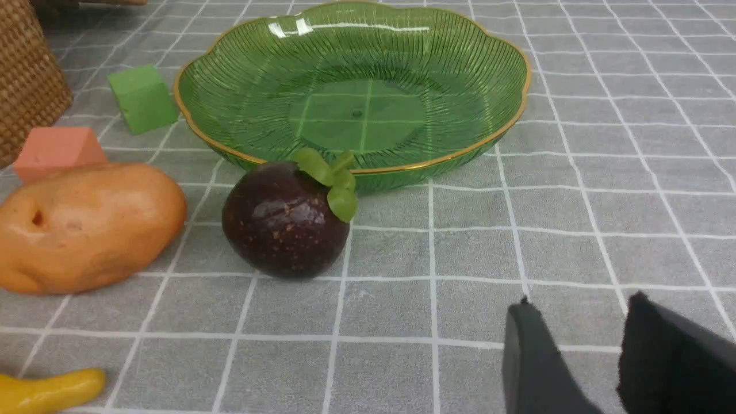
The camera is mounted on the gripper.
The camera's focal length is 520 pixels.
1. How far apart are the plate at (356,109) and the potato at (86,227) in real space, point to point? Round it. Tell me briefly.
Somewhere around 0.22 meters.
2. How far apart are the mangosteen at (284,222) and pixel (473,296) in real space, point to point? Round it. Tell me briefly.
Somewhere around 0.11 meters.
3. How far apart are pixel (548,254) and pixel (254,288) in real space, point to point? Round it. Tell me briefly.
Somewhere around 0.17 meters.
4. How far apart are pixel (414,94) and pixel (644,260) in real space, point to point? Round it. Tell me briefly.
Somewhere around 0.22 meters.
5. How far apart are pixel (416,171) and pixel (167,395) in real space, point to point? Round it. Tell me briefly.
Somewhere around 0.18 meters.
6. Depth check: which is nearer the camera, the plate at (356,109) or the potato at (86,227)? Answer in a sentence.
That would be the potato.
7. Depth of the mangosteen at (284,222) from the viewer? Round it. Tell me briefly.
Around 0.25 meters.
8. Can you tell me whether pixel (414,94) or pixel (254,288) is closer to the camera? Tell me briefly.
Closer: pixel (254,288)
